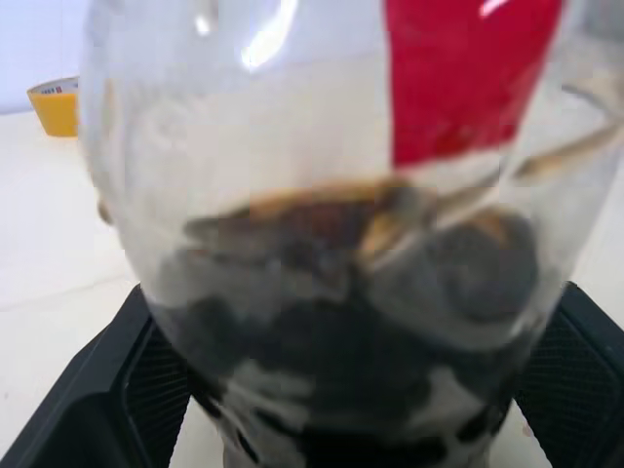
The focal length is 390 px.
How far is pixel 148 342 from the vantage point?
66 mm

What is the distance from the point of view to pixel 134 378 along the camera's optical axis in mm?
61

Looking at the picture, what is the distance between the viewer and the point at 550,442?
0.07 meters

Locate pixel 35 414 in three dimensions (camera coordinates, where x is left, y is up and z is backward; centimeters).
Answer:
(4.2, -2.7, -5.7)

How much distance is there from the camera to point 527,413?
0.234 ft

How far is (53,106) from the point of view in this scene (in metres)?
0.35

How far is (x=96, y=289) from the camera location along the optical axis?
168 millimetres

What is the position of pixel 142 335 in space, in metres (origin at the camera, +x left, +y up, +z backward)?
(0.029, -0.017, -0.066)

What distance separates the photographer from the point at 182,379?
0.07 meters

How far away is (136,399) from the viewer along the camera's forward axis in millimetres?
61

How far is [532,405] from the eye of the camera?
0.230ft
